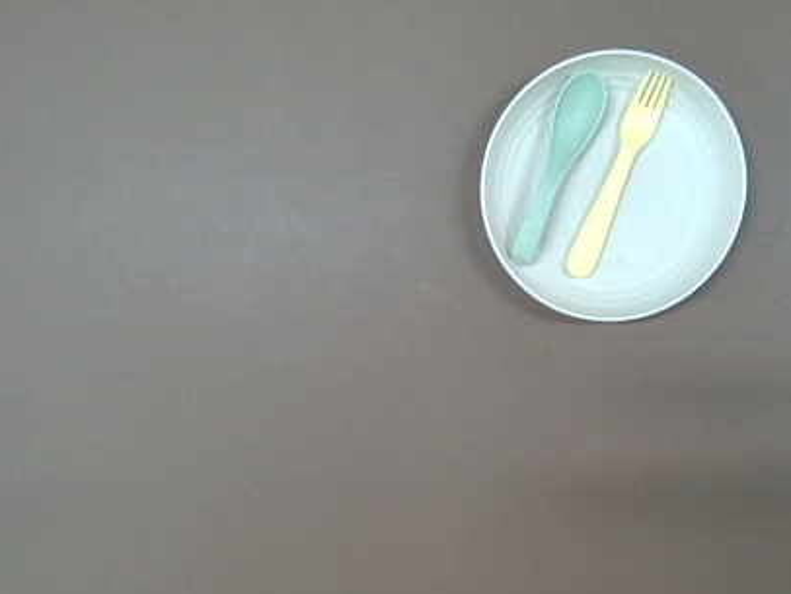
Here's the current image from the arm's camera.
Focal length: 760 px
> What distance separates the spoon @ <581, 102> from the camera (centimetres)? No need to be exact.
57 centimetres.
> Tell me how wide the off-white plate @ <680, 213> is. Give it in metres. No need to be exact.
0.20 metres.
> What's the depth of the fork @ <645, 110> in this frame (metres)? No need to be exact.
0.57 metres.
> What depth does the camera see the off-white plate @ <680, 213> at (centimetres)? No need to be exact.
59 centimetres.
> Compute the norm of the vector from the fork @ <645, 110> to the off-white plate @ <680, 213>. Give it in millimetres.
82 millimetres.
